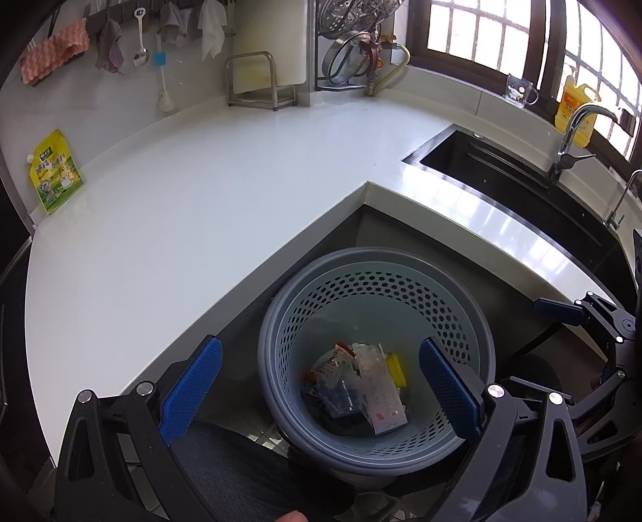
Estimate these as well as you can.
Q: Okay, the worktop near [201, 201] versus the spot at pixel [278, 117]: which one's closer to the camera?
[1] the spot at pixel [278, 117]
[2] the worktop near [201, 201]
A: 2
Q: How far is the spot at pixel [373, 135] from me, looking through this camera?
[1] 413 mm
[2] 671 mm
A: 1
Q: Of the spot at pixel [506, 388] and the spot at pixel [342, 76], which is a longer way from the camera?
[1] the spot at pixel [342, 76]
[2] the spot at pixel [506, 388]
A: 1
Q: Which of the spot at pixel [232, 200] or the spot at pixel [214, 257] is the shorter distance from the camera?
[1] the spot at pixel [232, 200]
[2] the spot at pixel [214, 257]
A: 2
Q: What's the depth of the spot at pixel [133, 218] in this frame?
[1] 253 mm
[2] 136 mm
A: 1
